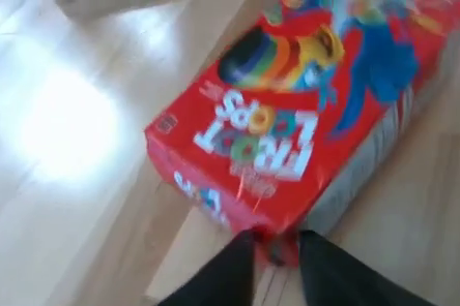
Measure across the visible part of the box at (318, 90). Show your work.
Physical span ≈ 7.5 cm
Endpoints: (245, 34), (392, 147)
Apparent span = √((392 - 245)² + (147 - 34)²) = 185 px
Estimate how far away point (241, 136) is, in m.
0.117
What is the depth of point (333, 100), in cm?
11.7
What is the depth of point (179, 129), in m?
0.123
